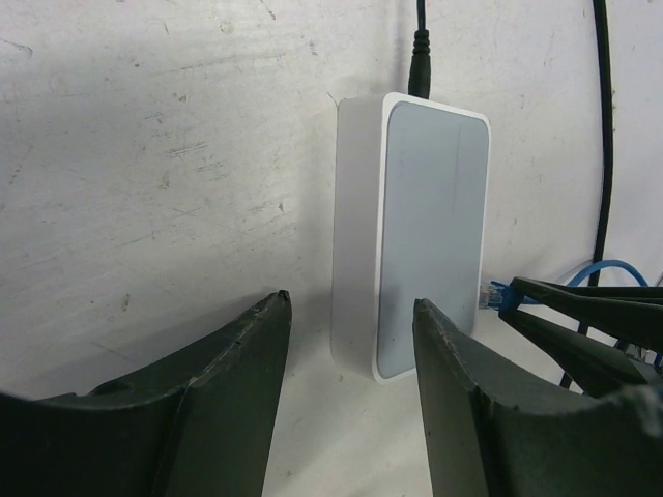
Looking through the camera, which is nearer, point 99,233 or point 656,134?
point 99,233

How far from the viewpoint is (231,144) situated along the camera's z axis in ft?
0.444

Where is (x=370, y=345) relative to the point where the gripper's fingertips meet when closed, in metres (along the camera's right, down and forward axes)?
(0.008, 0.016, 0.010)

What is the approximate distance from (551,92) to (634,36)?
0.161 m

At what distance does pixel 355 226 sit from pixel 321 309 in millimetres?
34

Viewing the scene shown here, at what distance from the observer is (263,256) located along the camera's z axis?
0.148 metres

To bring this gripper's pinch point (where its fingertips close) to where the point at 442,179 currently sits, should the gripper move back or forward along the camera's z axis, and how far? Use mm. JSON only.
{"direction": "forward", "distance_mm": 21}

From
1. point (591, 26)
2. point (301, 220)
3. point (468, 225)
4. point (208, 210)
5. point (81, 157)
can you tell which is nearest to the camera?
point (81, 157)

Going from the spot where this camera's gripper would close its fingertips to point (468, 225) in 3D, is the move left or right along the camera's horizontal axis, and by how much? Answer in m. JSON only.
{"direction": "right", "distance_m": 0.052}

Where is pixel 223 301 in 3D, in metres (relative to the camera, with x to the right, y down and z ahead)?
(-0.033, 0.016, 0.141)

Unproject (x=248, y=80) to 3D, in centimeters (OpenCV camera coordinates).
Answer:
(-2.4, -5.0, 13.6)

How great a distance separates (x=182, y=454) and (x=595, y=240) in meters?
0.376

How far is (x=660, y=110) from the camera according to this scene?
426 mm

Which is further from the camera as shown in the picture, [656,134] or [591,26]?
[656,134]

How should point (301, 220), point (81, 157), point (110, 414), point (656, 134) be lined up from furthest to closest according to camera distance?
point (656, 134), point (301, 220), point (81, 157), point (110, 414)

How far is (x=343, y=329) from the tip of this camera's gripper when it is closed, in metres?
0.022

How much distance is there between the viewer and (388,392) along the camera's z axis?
201 millimetres

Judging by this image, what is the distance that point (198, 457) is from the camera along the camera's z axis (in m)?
0.074

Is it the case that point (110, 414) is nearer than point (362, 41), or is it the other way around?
point (110, 414)

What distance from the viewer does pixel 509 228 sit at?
253 millimetres

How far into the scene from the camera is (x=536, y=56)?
0.813 ft

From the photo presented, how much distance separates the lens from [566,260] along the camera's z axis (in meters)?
0.319

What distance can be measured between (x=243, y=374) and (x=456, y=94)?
0.533ft

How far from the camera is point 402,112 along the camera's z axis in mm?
150

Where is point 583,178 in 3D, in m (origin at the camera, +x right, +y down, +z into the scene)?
(0.188, -0.052, 0.320)

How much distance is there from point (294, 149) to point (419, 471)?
17.6 cm

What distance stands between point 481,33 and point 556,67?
0.291 feet
